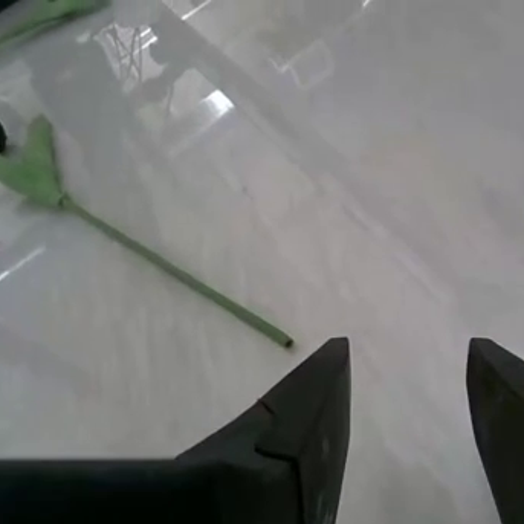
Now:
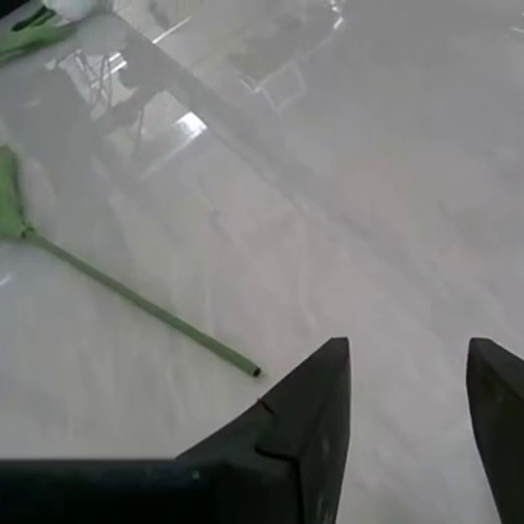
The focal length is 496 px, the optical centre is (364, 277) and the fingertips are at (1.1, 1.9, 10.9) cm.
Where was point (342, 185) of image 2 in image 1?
[368, 166]
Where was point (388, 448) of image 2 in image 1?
[422, 425]
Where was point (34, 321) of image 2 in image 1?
[68, 290]
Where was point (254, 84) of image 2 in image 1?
[282, 63]
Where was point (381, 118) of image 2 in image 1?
[409, 99]
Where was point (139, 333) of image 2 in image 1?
[172, 303]
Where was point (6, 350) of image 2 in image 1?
[40, 319]
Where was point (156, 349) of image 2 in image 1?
[189, 318]
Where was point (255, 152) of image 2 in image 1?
[281, 131]
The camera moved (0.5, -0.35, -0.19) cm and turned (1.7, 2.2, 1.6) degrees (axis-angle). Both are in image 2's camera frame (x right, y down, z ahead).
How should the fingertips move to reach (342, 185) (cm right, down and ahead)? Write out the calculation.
In image 1: (368, 166)
Lens distortion: small
Corrected for the turn = (368, 166) rotated by (-1.7, -2.2, -1.6) degrees = (346, 181)
Parallax in x = 346 − 342 = 4 px, too small to triangulate
Depth by eye ≈ 22.3 cm
Right of the camera = (x − centre x) × depth ÷ focal length = (342 − 364) × 22.3 ÷ 496 = -1.0 cm
Down from the camera = (y − centre y) × depth ÷ focal length = (185 − 277) × 22.3 ÷ 496 = -4.1 cm
From the fingertips = (right, down, depth) − fingertips = (-1.0, -4.1, 22.3) − (1.1, 1.9, 10.9) = (-2.1, -6.0, 11.4) cm
Between the fingers? no
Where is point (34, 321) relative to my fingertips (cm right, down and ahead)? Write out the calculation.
In image 1: (68, 290)
Lens distortion: small
Corrected for the turn = (68, 290) rotated by (-1.7, -2.2, -1.6) degrees = (42, 314)
Parallax in x = 42 − 34 = 8 px, too small to triangulate
Depth by eye ≈ 23.2 cm
Right of the camera ≈ -15.7 cm
Down from the camera ≈ 2.1 cm
From the fingertips = (right, down, depth) − fingertips = (-15.7, 2.1, 23.2) − (1.1, 1.9, 10.9) = (-16.8, 0.2, 12.3) cm
Between the fingers? no
